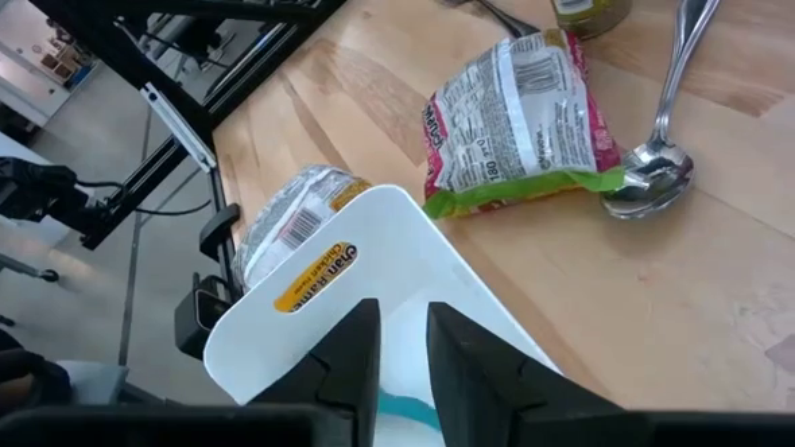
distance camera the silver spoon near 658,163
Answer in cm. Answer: 20.5
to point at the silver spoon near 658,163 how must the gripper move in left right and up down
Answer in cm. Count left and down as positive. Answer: -12.8, -1.9
